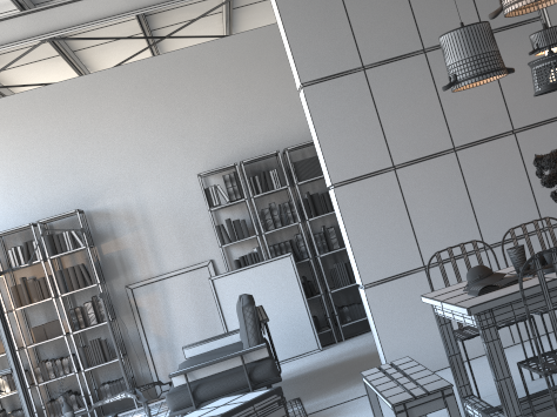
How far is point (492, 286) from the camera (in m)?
5.312
